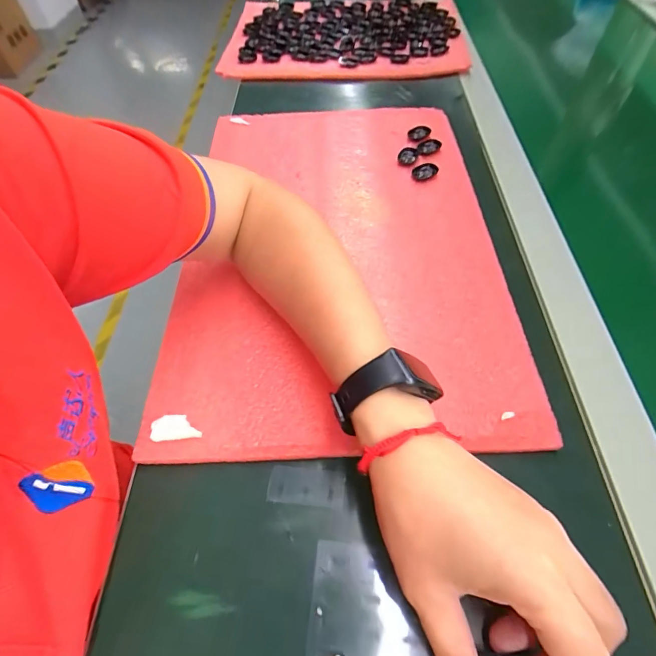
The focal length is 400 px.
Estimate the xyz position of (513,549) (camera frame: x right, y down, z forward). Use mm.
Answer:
(74, 88, 159)

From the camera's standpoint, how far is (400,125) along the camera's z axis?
0.445 meters

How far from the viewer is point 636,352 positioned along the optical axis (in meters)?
1.214

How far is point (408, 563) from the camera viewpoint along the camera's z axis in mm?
179

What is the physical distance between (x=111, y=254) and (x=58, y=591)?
0.569 feet

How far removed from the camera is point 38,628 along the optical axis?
182mm

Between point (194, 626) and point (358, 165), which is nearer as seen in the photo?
point (194, 626)

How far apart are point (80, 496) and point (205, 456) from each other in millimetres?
74

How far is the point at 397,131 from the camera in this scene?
436 millimetres

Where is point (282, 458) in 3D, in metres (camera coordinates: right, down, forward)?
(-0.029, 0.084, 0.257)

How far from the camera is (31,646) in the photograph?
178 millimetres

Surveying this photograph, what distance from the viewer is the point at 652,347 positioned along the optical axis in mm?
1169

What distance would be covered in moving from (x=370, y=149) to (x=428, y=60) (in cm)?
23.4

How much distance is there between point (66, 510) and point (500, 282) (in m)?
0.326

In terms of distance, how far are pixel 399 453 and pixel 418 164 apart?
0.327 meters

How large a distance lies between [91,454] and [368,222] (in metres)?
0.286

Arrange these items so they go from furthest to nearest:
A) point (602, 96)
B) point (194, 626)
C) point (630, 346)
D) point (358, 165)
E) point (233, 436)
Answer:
1. point (630, 346)
2. point (602, 96)
3. point (358, 165)
4. point (233, 436)
5. point (194, 626)

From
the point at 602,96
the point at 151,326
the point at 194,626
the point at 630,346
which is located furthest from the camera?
the point at 630,346

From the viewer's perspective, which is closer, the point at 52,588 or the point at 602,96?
the point at 52,588

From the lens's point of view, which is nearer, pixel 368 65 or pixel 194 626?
pixel 194 626

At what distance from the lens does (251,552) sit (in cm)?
23.3

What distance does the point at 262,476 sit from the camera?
0.837 feet

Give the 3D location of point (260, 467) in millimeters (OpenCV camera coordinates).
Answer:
(-44, 91, 259)
